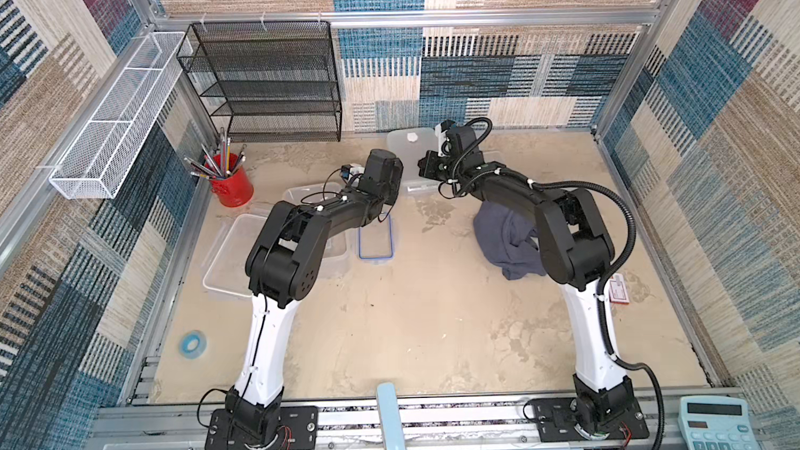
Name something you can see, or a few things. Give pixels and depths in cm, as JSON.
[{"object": "black mesh shelf rack", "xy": [266, 78], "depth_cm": 110.8}]
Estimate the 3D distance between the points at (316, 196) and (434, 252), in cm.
36.3
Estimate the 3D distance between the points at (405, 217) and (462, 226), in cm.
14.5
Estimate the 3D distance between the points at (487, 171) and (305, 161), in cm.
57.6
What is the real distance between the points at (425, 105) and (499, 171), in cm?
48.9
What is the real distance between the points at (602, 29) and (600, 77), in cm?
15.3
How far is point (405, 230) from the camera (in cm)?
101.9
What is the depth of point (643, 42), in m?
1.008
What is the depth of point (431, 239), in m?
1.007
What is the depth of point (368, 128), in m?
1.252
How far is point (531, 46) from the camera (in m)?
1.050
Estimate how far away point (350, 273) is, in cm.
94.7
